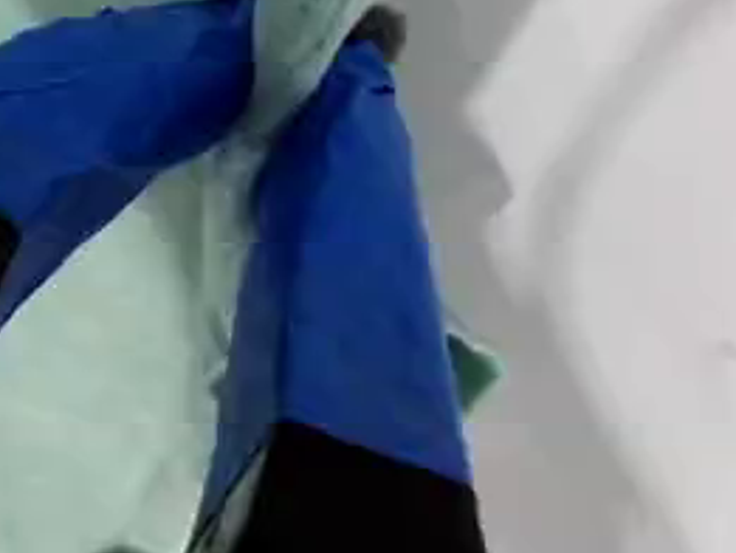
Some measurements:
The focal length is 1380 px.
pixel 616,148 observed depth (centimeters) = 22.5
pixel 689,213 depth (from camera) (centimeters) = 23.0
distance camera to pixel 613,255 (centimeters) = 23.5
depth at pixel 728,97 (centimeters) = 22.1
